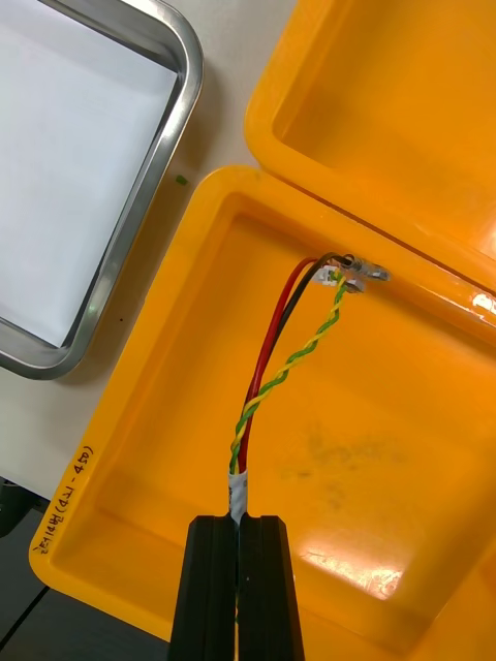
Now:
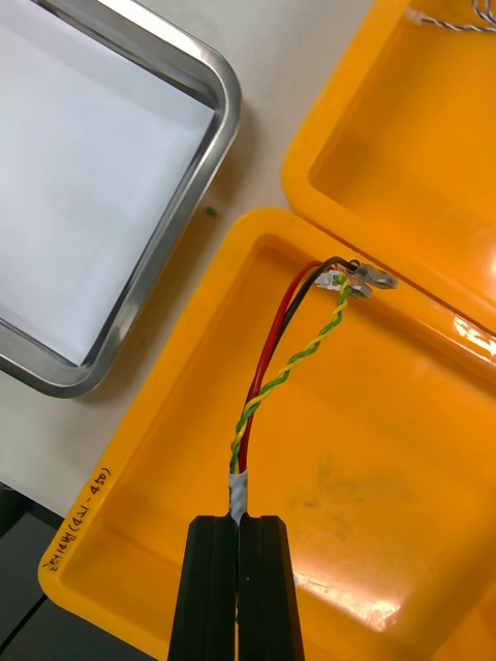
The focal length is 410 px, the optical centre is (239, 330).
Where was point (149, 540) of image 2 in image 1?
[143, 521]
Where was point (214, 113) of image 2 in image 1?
[177, 75]
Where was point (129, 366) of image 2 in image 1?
[110, 345]
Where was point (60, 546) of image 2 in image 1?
[48, 529]
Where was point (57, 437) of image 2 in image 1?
[43, 422]
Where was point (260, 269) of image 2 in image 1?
[236, 236]
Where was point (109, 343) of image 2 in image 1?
[85, 322]
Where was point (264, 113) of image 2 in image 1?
[228, 73]
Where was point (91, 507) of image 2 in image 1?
[76, 487]
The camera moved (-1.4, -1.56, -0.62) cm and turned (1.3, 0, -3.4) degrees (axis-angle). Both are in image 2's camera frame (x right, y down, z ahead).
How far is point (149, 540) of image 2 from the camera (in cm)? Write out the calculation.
Same point in image 1: (143, 521)
Lens distortion: small
With the camera's turn undone = (143, 521) rotated by (-1.3, 0, 3.4) degrees = (130, 526)
Shift in x = 130 − 149 = -19 px
Pixels from centre = 130 − 239 = -109 px
Depth = (focal length × move right − pixels from centre × move ahead) ÷ shift = (410 × (-1.4) − (-109) × (-0.62)) ÷ (-19) = (-574 − 67.58) ÷ (-19) = -641.58 ÷ (-19) = 33.8 cm
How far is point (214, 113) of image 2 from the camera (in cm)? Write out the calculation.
Same point in image 1: (177, 75)
Lens distortion: small
With the camera's turn undone = (177, 75) rotated by (-1.3, 0, 3.4) degrees = (193, 85)
Shift in y = 85 − 113 = -28 px
Pixels from centre = 85 − 330 = -245 px
Depth = (focal length × move down − pixels from centre × move ahead) ÷ shift = (410 × (-1.56) − (-245) × (-0.62)) ÷ (-28) = (-639.6 − 151.9) ÷ (-28) = -791.5 ÷ (-28) = 28.3 cm
